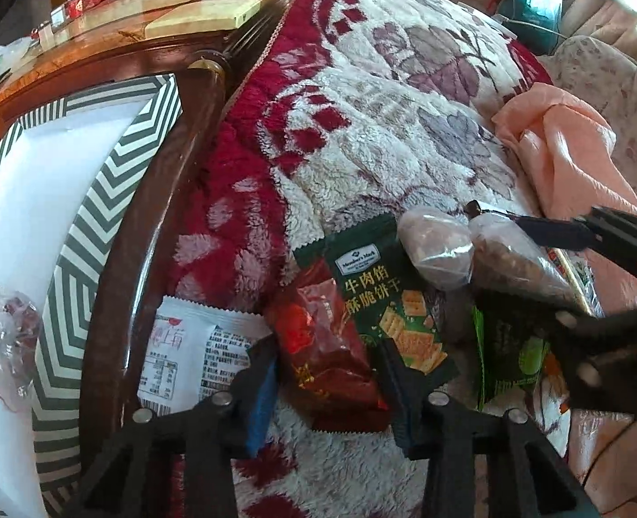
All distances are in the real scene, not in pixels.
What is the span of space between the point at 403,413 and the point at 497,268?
0.297ft

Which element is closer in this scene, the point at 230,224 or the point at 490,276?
the point at 490,276

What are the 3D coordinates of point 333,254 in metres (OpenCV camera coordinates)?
(0.007, -0.002, 0.127)

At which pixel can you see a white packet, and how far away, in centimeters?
(189, 356), 10.3 centimeters

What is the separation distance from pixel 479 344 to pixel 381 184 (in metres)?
0.120

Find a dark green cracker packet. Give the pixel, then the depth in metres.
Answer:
[391, 298], 0.124 metres

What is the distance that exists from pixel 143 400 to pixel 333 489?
0.323ft

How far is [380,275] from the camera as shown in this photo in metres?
0.126

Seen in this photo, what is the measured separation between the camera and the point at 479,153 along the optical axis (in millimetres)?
245

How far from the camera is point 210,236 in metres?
0.151

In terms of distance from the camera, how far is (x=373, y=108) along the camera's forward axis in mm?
221

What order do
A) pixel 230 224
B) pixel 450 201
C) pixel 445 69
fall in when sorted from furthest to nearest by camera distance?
pixel 445 69
pixel 450 201
pixel 230 224

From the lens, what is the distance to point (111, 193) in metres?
0.109

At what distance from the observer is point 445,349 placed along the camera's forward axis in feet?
0.445

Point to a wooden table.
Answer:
(162, 24)

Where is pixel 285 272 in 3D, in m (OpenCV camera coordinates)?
(-0.017, 0.006, 0.138)

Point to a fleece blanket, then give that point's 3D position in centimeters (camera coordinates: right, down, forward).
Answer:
(369,114), at (4.3, -12.7, 21.5)

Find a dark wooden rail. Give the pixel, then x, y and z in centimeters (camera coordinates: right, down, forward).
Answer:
[162, 199], at (-9.3, -3.6, 14.4)

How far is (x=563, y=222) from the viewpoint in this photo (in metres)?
0.115

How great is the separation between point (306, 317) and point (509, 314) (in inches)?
3.89

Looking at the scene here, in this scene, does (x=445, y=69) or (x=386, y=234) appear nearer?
(x=386, y=234)

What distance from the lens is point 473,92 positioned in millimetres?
305

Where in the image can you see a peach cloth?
(571,154)
